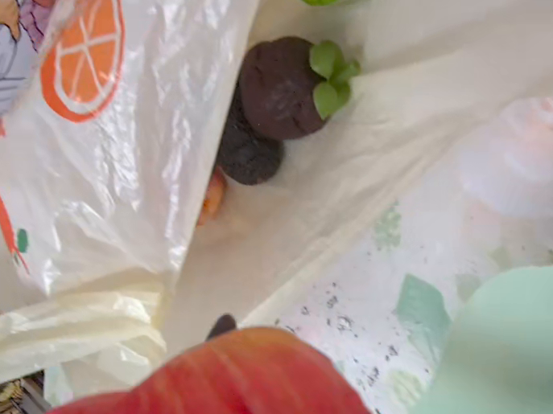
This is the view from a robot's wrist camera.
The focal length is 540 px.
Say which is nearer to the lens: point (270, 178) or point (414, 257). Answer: Point (414, 257).
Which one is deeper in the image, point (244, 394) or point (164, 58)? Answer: Point (164, 58).
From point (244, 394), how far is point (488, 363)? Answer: 20.6 centimetres.
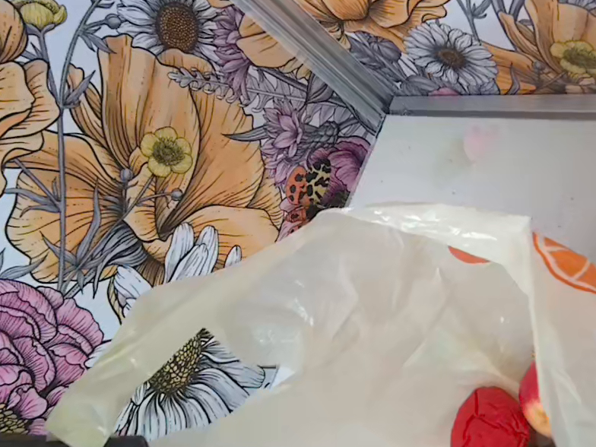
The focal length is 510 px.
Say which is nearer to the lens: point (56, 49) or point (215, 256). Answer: Point (56, 49).
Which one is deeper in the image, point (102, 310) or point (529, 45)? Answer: Point (102, 310).
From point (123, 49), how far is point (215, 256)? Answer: 26.9 centimetres.
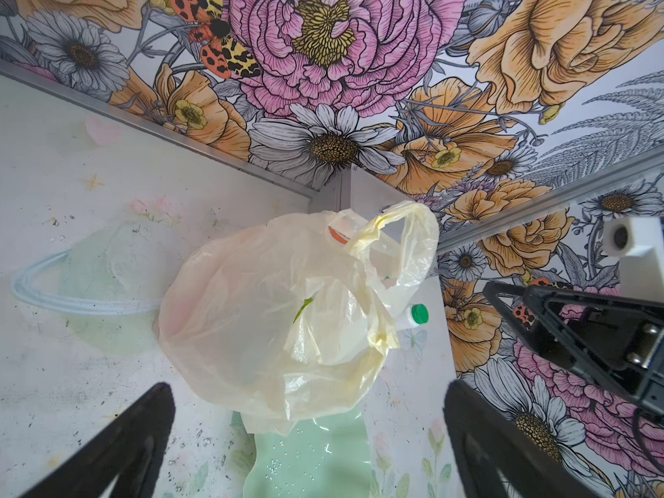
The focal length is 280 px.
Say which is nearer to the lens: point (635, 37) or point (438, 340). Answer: Point (635, 37).
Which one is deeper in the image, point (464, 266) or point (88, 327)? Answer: Point (464, 266).
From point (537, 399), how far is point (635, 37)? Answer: 69.8 centimetres.
